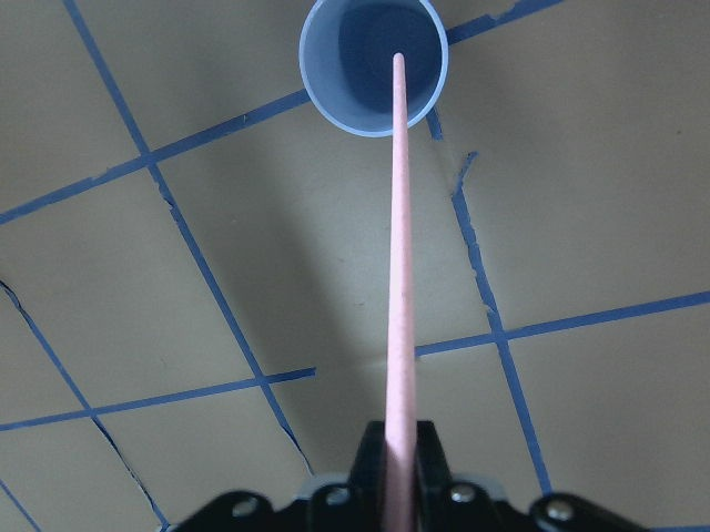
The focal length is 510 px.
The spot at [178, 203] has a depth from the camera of 0.45 m.
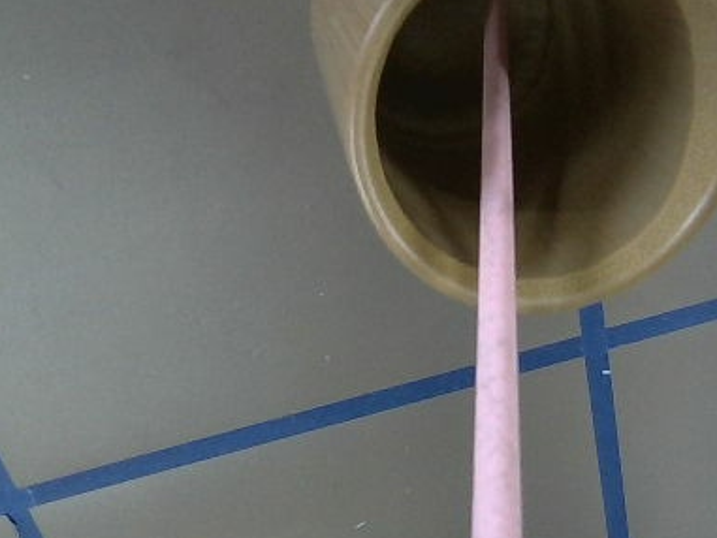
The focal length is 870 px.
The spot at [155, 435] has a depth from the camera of 0.34 m.
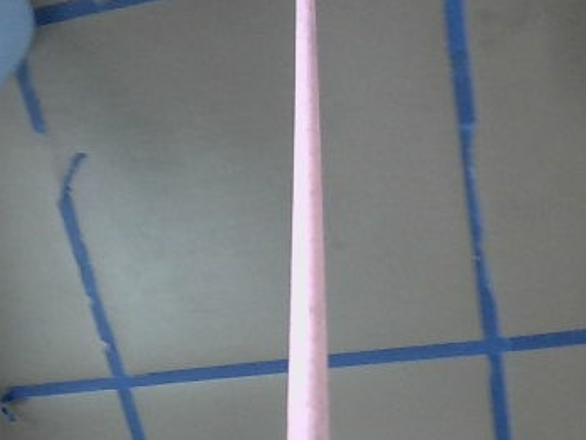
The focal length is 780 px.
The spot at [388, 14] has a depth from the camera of 0.42 m.
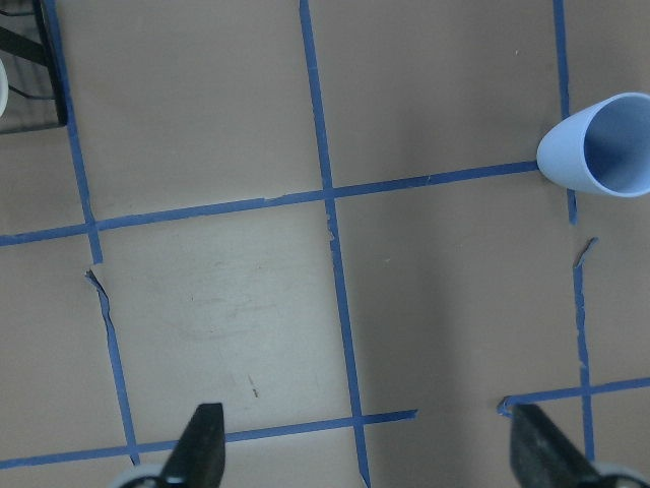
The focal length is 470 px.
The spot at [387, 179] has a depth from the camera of 0.47 m.
